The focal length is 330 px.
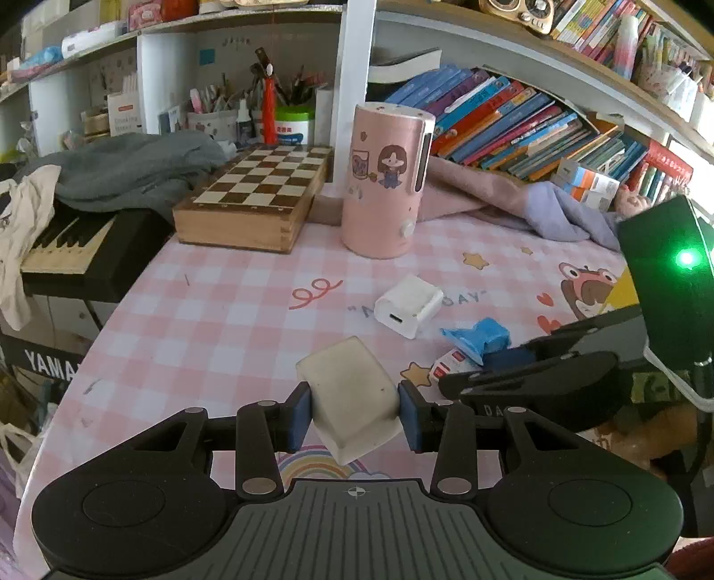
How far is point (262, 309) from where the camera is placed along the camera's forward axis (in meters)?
0.294

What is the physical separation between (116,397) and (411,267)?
0.318 m

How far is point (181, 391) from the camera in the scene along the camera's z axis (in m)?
0.221

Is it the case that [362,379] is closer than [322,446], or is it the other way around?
[362,379]

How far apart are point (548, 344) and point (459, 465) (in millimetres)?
166

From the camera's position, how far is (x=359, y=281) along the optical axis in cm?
33.7

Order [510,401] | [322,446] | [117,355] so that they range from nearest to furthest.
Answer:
[510,401]
[322,446]
[117,355]

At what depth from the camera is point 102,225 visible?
339 millimetres

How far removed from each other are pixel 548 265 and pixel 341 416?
409 millimetres

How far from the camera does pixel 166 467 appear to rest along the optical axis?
0.196 ft

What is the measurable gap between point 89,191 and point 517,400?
54.2cm

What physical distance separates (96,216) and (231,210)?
0.777 ft

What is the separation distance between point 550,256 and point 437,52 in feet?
1.213

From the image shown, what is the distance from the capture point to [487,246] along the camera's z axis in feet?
1.400

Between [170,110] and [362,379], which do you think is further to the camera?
[170,110]

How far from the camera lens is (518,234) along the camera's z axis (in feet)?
1.532

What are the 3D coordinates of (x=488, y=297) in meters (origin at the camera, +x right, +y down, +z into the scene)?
(0.141, -0.012, 0.344)

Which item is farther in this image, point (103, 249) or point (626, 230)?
point (103, 249)

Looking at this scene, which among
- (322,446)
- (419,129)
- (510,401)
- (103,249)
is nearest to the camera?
(510,401)

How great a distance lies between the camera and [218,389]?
228 millimetres

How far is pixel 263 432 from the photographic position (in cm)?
8.1

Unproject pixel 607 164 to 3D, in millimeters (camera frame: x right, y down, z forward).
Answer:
(533, -308, 517)

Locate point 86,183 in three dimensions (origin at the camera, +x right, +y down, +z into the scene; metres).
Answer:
(-0.401, -0.185, 0.343)
